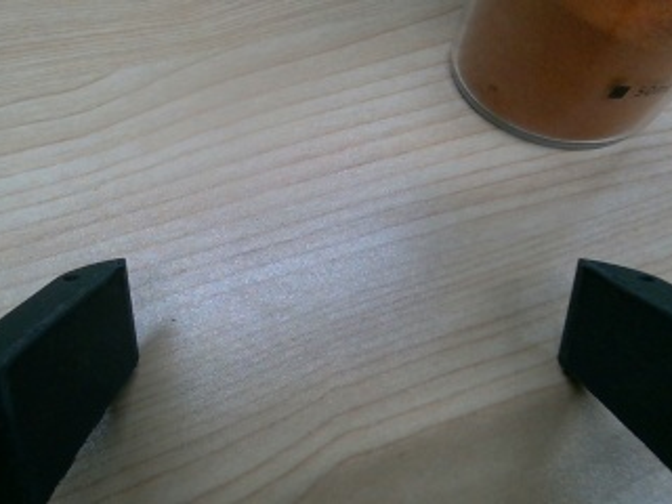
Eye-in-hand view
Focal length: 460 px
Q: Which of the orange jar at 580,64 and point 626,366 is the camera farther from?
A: Of the orange jar at 580,64 and point 626,366, the camera is farther from the orange jar at 580,64.
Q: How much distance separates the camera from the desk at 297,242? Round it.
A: Measured from the camera, the desk at 297,242 is 9 centimeters away.
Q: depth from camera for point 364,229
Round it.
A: The camera depth at point 364,229 is 9 centimeters.
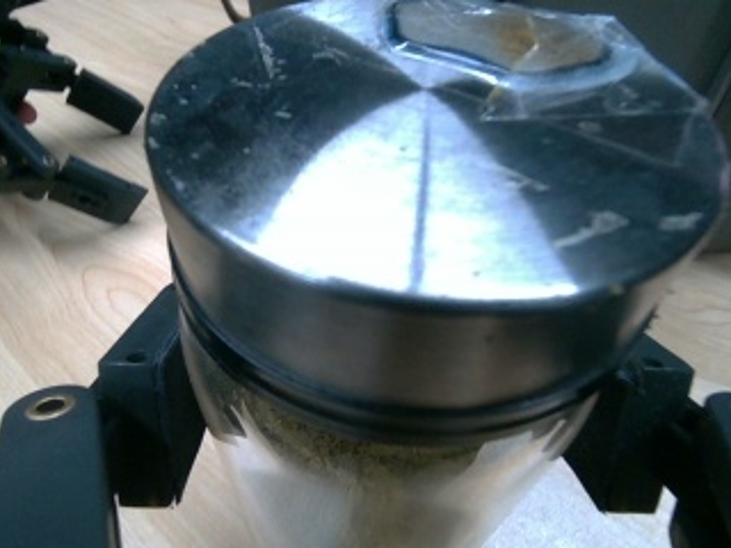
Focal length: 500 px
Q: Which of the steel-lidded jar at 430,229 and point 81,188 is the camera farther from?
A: Of the steel-lidded jar at 430,229 and point 81,188, the camera is farther from point 81,188.
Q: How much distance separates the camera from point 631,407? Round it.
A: Measured from the camera, point 631,407 is 7 centimeters away.
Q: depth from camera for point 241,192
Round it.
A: The camera depth at point 241,192 is 5 centimeters.
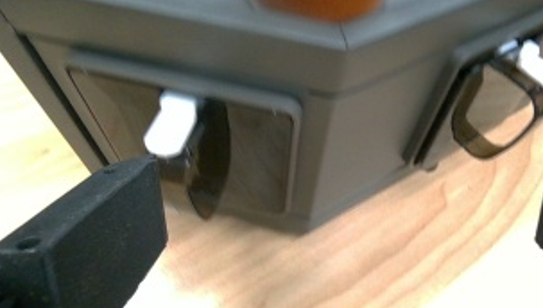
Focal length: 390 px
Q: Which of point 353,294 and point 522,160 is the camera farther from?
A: Of point 353,294 and point 522,160, the camera is farther from point 522,160.
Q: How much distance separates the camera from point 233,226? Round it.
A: Measured from the camera, point 233,226 is 24 centimeters away.
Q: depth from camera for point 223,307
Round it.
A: The camera depth at point 223,307 is 21 centimeters.
